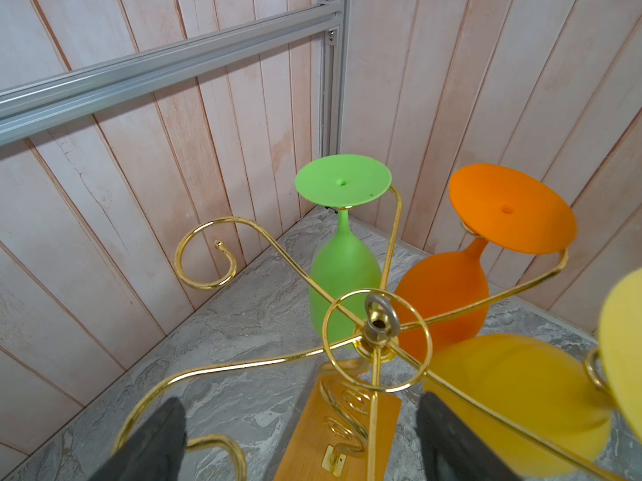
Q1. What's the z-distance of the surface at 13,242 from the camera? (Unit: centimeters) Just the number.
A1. 29.5

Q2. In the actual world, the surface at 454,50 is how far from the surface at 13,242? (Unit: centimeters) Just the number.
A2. 63.8

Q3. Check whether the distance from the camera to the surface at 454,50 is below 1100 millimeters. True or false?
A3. true

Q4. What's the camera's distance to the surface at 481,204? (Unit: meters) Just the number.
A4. 0.199

